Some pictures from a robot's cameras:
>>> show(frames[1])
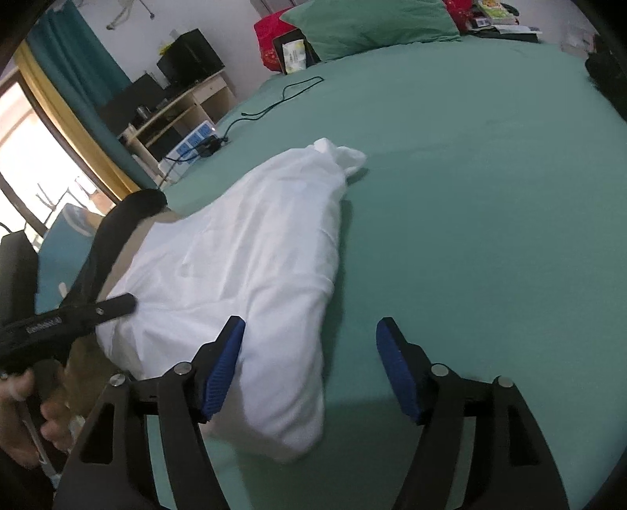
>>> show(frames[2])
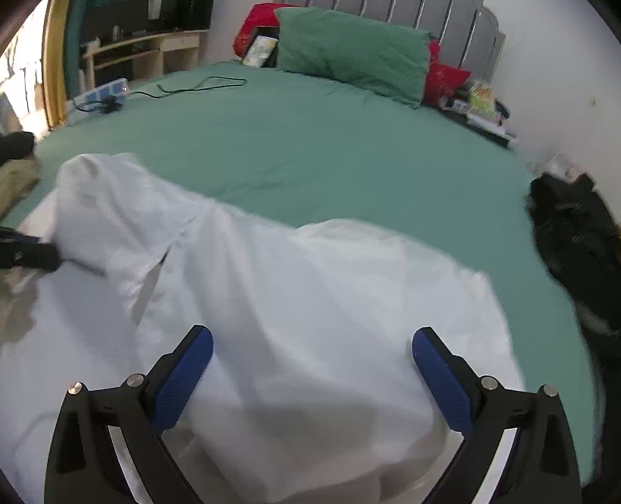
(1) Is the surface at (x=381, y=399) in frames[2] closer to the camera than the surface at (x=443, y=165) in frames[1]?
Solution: yes
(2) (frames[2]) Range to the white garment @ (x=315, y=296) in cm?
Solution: about 12.7 cm
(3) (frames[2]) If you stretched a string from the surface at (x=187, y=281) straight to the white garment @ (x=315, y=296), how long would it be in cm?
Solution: about 7.1 cm
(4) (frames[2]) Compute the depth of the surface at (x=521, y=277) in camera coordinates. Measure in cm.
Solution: about 21.0 cm
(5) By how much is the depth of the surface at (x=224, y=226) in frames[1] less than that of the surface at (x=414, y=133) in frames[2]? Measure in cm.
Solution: 30.6 cm
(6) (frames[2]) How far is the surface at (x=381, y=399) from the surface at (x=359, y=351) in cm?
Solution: about 2.7 cm
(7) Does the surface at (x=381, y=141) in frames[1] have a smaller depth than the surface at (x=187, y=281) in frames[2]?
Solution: no
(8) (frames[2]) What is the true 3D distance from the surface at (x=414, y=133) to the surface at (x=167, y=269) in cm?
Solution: about 53.5 cm
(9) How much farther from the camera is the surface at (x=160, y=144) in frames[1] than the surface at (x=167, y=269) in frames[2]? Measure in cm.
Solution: 119.3 cm
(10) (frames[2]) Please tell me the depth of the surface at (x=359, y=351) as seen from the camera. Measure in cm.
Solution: about 11.3 cm
